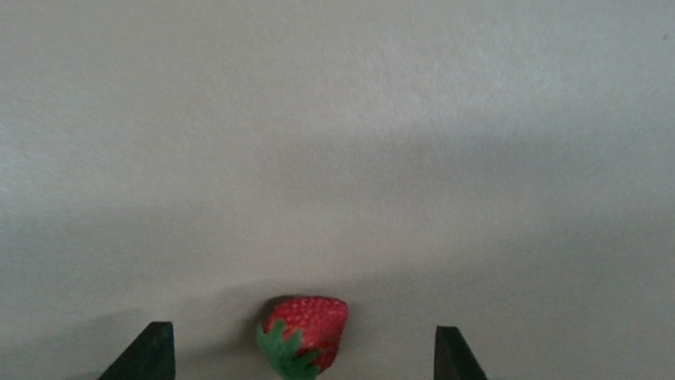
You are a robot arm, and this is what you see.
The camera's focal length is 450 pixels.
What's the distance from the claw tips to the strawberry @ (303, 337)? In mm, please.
6 mm
